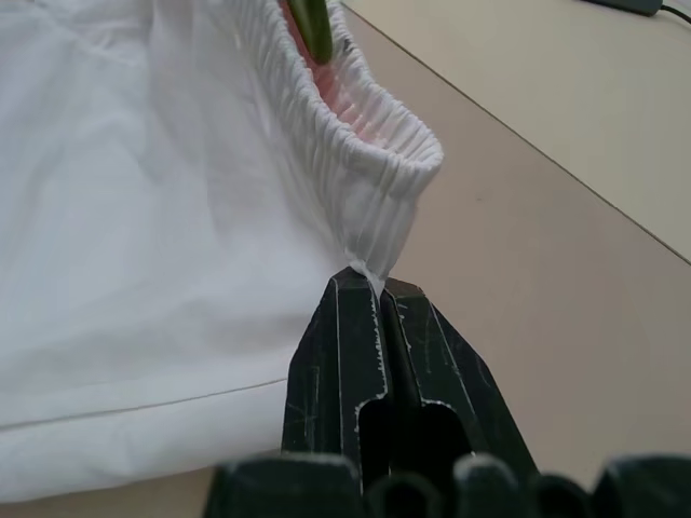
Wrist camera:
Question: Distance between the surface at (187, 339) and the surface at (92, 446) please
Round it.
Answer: 4 cm

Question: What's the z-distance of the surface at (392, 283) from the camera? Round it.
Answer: 8 cm

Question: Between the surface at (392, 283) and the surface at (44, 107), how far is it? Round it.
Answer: 23 cm

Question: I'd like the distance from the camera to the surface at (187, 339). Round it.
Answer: 14 cm

